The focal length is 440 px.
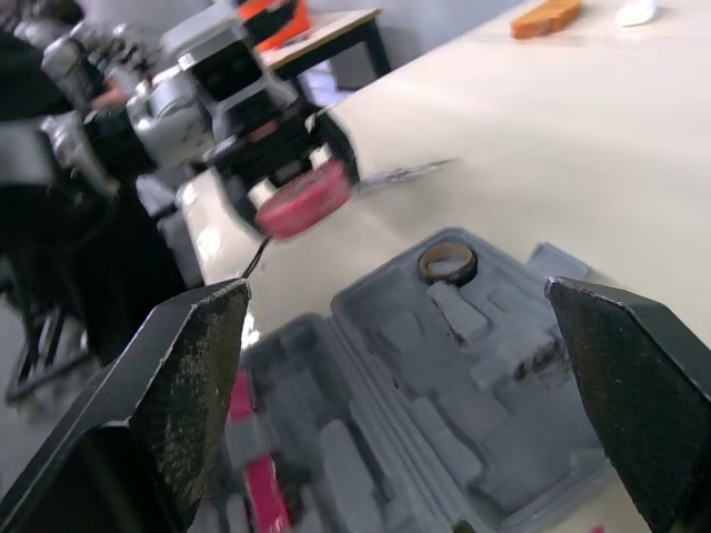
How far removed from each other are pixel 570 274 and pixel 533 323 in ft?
0.12

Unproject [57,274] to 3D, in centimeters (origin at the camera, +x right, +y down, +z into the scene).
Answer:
(-53.2, 1.5, 77.3)

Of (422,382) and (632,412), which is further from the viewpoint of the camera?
(422,382)

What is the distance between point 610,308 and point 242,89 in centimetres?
26.7

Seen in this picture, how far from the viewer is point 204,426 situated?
73mm

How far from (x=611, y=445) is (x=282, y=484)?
0.669ft

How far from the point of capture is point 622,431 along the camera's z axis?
7.3 centimetres

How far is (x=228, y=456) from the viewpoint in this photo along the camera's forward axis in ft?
0.86

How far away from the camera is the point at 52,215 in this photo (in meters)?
0.35

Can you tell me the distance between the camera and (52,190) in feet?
1.11

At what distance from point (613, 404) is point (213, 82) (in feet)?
0.88

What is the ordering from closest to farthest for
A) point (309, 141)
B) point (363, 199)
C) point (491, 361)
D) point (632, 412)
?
point (632, 412) < point (491, 361) < point (309, 141) < point (363, 199)

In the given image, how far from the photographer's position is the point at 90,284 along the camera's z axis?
2.691 feet

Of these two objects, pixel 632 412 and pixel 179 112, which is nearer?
pixel 632 412

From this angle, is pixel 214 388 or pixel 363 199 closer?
pixel 214 388

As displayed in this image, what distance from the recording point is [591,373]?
0.08 metres

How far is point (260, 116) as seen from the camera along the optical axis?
286mm

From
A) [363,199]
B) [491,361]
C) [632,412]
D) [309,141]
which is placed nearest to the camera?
[632,412]

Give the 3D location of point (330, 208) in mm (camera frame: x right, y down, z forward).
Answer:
(-14, -32, 239)

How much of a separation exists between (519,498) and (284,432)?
0.14m

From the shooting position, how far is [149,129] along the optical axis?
347 millimetres

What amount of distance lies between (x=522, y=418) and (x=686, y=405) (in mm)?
178

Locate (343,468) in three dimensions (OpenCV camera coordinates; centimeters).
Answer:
(-0.6, 11.0, 23.7)
